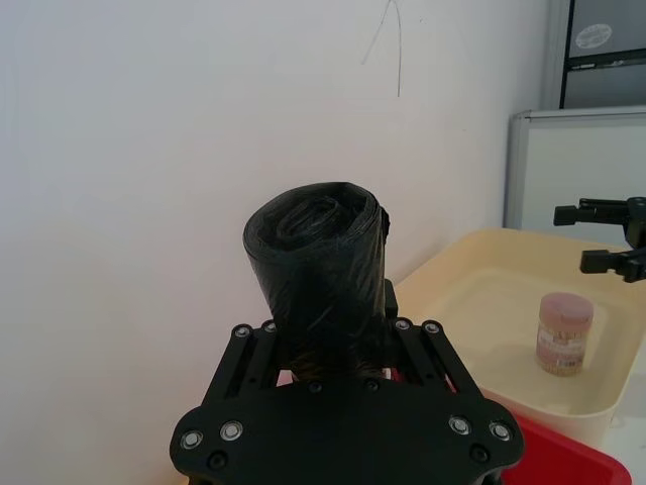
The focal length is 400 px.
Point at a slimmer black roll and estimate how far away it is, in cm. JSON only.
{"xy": [301, 273], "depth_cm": 11.9}
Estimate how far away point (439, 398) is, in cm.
11.1
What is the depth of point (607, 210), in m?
0.353
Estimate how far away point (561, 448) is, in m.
0.287
